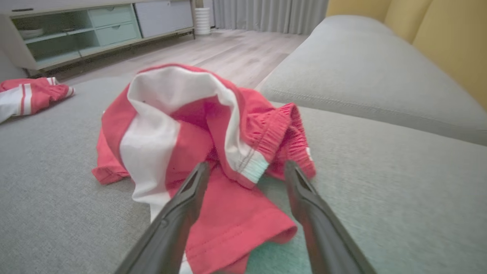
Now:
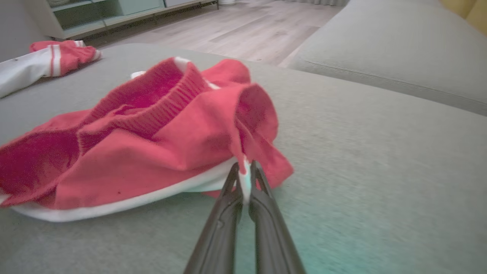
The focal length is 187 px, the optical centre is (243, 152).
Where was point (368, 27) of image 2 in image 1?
[326, 57]
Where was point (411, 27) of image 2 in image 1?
[363, 54]
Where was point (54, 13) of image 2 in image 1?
[27, 45]
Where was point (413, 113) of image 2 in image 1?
[360, 136]
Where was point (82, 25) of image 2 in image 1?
[57, 56]
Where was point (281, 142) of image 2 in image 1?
hidden
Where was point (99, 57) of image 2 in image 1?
[71, 93]
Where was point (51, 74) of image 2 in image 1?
[22, 112]
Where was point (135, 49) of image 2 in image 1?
[109, 84]
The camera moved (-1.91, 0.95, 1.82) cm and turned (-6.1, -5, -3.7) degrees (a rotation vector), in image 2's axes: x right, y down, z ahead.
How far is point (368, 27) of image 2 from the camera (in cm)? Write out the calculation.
In image 1: (326, 57)
Lens distortion: small
With the camera's turn undone = (326, 57) rotated by (6.1, 5, 3.7) degrees = (360, 32)
Shift in x = 360 - 368 = -8 px, too small to triangulate
Depth by eye ≈ 51.9 cm
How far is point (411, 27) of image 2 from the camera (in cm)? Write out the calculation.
In image 1: (363, 54)
Lens distortion: too large to triangulate
Depth by eye ≈ 52.4 cm
